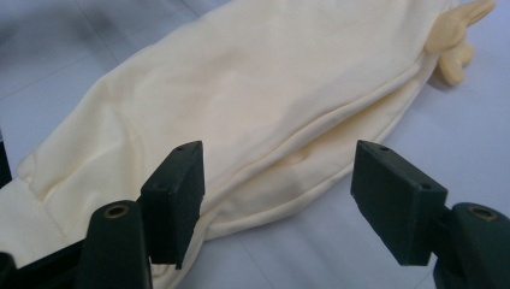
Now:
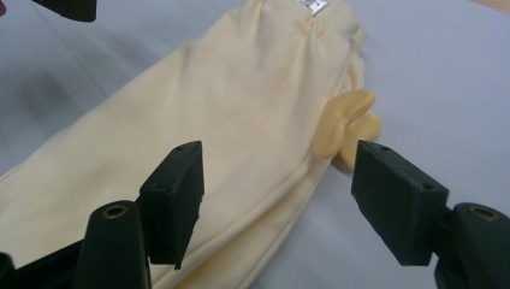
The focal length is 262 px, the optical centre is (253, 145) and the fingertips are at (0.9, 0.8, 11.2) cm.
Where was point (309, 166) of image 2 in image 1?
[422, 65]
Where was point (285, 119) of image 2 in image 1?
[395, 31]
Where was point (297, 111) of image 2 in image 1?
[407, 24]
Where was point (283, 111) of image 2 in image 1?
[392, 24]
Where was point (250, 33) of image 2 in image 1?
out of view
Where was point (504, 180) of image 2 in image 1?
out of view
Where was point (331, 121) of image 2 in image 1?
[449, 23]
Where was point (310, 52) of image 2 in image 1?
out of view
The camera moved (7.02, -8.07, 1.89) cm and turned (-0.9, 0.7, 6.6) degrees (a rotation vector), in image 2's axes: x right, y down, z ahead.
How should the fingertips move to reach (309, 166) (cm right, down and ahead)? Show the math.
Match in image 1: (422, 65)
Lens distortion: small
Corrected for the turn = (422, 65) rotated by (0.9, -0.7, -6.6) degrees = (408, 42)
Shift in y = 42 - 166 = -124 px
Pixels from centre = 42 - 145 = -103 px
Depth = (focal length * move down - pixels from centre * move ahead) / shift = (262 * (-8.07) - (-103) * 1.89) / (-124) = (-2114.34 - (-194.67)) / (-124) = -1919.67 / (-124) = 15.5 cm
Right of the camera = (x - centre x) * depth / focal length = (309 - 253) * 15.5 / 262 = 3.3 cm
Down from the camera = (y - centre y) * depth / focal length = (166 - 145) * 15.5 / 262 = 1.2 cm
From the fingertips = (right, down, depth) - fingertips = (3.3, 1.2, 15.5) - (0.9, 0.8, 11.2) = (2.4, 0.4, 4.3) cm
Would the fingertips close on that exact spot? no
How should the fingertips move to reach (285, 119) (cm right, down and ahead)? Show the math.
Match in image 1: (395, 31)
Lens distortion: small
Corrected for the turn = (395, 31) rotated by (0.9, -0.7, -6.6) degrees = (378, 11)
Shift in y = 11 - 119 = -108 px
Pixels from centre = 11 - 145 = -134 px
Depth = (focal length * move down - pixels from centre * move ahead) / shift = (262 * (-8.07) - (-134) * 1.89) / (-108) = (-2114.34 - (-253.26)) / (-108) = -1861.08 / (-108) = 17.2 cm
Right of the camera = (x - centre x) * depth / focal length = (285 - 253) * 17.2 / 262 = 2.1 cm
Down from the camera = (y - centre y) * depth / focal length = (119 - 145) * 17.2 / 262 = -1.7 cm
From the fingertips = (right, down, depth) - fingertips = (2.1, -1.7, 17.2) - (0.9, 0.8, 11.2) = (1.2, -2.5, 6.0) cm
Would the fingertips close on that exact spot? no
